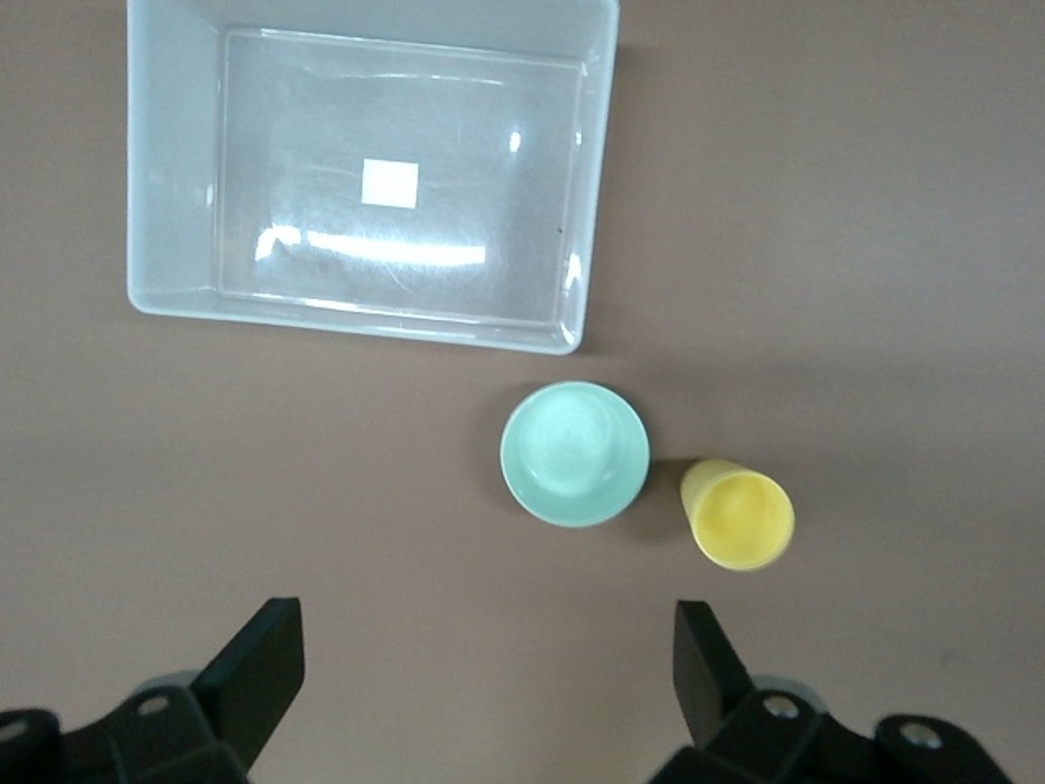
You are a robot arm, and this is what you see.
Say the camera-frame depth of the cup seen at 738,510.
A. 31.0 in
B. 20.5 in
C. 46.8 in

B.

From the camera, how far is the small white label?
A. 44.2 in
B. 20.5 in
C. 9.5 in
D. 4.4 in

B.

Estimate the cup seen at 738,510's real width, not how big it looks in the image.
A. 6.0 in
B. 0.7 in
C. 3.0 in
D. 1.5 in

C.

